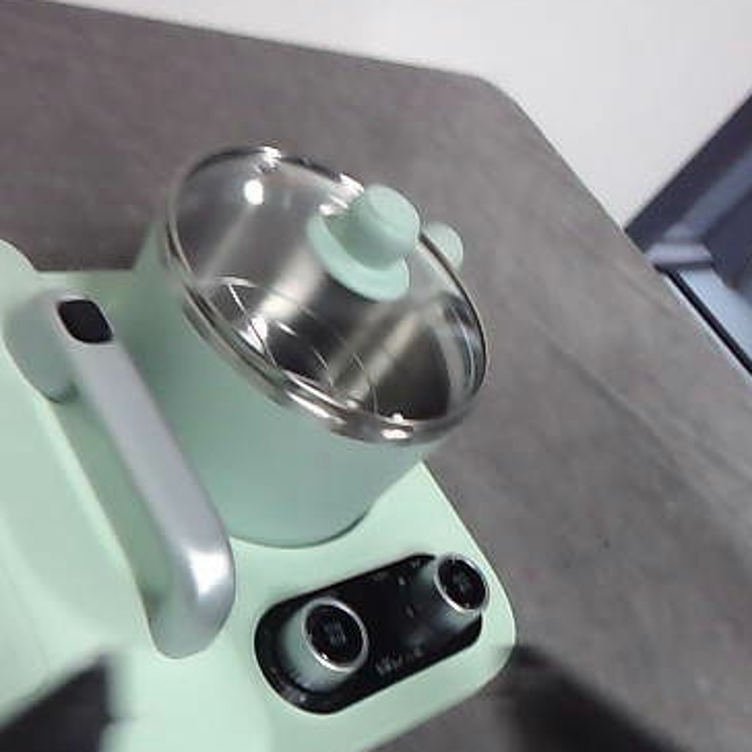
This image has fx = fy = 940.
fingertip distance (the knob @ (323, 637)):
10 inches
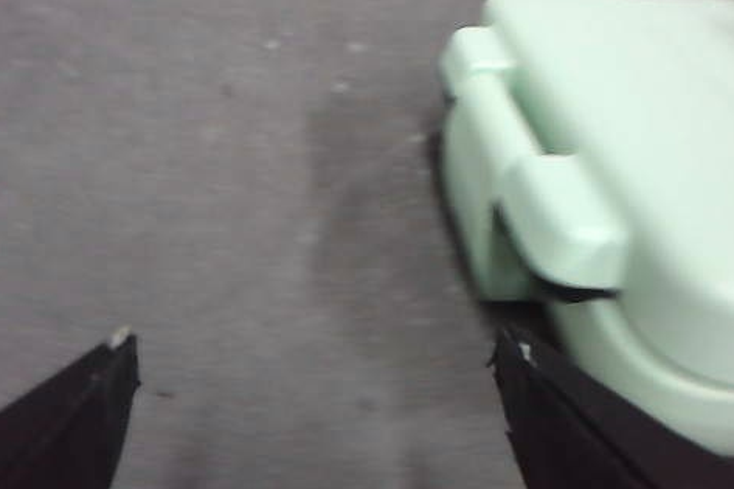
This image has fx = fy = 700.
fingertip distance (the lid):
9 inches
